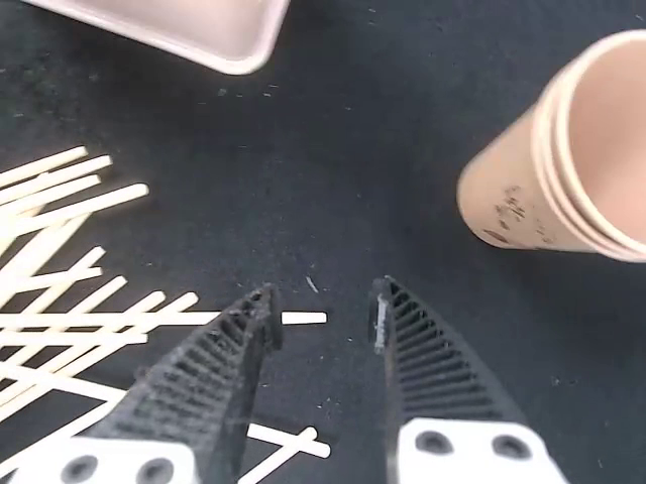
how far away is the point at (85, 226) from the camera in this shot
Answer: About 21.7 centimeters from the camera.
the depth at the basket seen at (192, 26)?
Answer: 20.4 centimeters or so.
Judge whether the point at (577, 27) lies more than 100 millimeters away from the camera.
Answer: yes
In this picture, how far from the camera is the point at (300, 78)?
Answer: It's about 23.3 centimeters away.
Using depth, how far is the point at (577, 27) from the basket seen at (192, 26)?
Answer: 20.4 centimeters or so.
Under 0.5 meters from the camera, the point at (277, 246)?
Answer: yes
